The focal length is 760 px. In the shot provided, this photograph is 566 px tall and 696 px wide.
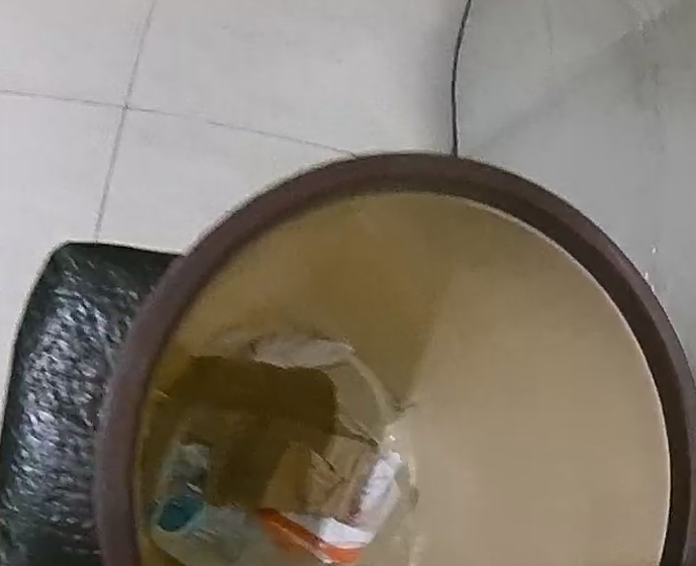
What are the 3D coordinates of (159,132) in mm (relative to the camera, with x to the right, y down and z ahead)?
(-197, -166, 782)

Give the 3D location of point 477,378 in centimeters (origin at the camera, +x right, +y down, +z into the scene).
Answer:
(7.4, 5.3, 42.6)

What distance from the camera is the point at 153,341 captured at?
0.24m

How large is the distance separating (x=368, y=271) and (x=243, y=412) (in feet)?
0.38

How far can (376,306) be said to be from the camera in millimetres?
421

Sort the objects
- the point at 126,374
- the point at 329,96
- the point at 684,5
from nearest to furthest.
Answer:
the point at 126,374 < the point at 684,5 < the point at 329,96

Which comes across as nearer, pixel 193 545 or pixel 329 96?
pixel 193 545

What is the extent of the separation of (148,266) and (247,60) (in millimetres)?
403

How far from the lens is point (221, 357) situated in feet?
1.43

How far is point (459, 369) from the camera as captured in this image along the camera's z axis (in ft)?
1.44

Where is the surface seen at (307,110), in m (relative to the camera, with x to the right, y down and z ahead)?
(-0.043, -0.196, 0.839)

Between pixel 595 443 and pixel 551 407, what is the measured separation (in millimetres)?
34

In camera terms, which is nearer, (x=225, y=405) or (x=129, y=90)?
(x=225, y=405)

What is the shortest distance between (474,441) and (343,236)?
0.606 ft

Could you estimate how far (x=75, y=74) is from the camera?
0.77 meters

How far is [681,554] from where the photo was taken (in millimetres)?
286

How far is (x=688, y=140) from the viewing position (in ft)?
1.51

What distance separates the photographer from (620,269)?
298mm

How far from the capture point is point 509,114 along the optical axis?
0.72 meters

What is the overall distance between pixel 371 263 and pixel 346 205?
8.3 cm

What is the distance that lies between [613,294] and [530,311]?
0.05 m

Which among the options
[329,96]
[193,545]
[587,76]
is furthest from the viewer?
[329,96]

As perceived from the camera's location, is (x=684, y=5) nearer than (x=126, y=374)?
No
